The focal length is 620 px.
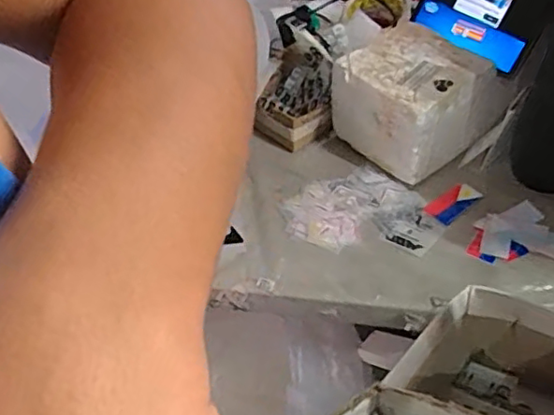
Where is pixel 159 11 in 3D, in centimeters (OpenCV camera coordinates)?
(-4.0, -6.8, 22.0)

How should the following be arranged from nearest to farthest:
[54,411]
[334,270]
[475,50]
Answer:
[54,411] → [334,270] → [475,50]

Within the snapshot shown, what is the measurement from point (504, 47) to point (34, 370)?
683mm

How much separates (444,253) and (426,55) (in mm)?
233

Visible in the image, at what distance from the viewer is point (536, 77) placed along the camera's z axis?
66.2 cm

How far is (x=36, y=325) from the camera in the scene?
0.429ft

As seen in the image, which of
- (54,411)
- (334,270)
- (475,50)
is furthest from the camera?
(475,50)

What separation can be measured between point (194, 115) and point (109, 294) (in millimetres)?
82

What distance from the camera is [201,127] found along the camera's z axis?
0.207m

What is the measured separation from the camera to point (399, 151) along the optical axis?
0.699m

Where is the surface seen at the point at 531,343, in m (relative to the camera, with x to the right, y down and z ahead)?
(0.116, 0.062, 0.272)

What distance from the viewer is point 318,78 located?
0.779 m

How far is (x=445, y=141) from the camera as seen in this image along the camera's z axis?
0.715 m

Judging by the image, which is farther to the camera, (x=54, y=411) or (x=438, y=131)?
(x=438, y=131)

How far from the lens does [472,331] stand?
0.285 meters

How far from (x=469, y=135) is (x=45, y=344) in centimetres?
65.6

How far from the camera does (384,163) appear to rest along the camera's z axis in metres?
0.731

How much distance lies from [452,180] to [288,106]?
0.750 feet

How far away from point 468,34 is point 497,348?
531 millimetres

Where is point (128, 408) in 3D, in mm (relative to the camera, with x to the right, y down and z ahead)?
(-31, 42, 130)

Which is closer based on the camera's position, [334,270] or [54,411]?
[54,411]

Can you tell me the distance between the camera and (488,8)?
71.7cm

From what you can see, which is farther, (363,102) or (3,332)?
(363,102)
